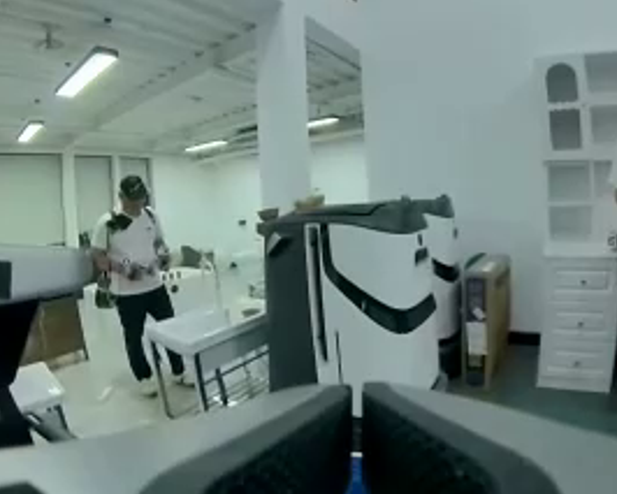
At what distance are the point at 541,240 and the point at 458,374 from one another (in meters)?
0.992

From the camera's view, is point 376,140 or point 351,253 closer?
point 351,253

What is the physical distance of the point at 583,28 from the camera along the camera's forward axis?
1513 mm

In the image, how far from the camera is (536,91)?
164.7 cm

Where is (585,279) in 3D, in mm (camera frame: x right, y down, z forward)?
(1321, 186, 1386)

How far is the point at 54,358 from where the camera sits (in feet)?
9.354

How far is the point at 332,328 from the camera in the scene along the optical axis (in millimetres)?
1315

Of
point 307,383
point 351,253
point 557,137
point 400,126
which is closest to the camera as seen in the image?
point 351,253

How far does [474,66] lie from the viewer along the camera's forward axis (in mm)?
1999

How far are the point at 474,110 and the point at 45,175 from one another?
6.326 m

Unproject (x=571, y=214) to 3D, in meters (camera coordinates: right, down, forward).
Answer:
(1.502, -0.161, 1.673)

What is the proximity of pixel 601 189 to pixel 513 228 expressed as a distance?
606 millimetres

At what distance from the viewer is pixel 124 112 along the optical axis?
3.933 m

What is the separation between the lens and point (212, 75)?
3.378 m

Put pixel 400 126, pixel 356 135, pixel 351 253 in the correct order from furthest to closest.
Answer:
pixel 356 135 → pixel 400 126 → pixel 351 253

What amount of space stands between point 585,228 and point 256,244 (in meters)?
4.364

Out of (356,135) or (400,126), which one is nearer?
(400,126)

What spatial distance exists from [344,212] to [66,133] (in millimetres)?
5611

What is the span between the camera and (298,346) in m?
1.435

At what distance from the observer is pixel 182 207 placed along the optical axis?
18.622 feet

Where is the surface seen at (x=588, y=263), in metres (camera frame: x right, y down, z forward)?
(1.322, 0.106, 1.369)

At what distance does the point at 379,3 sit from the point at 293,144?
5.054ft

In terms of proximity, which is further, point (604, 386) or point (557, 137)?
point (557, 137)
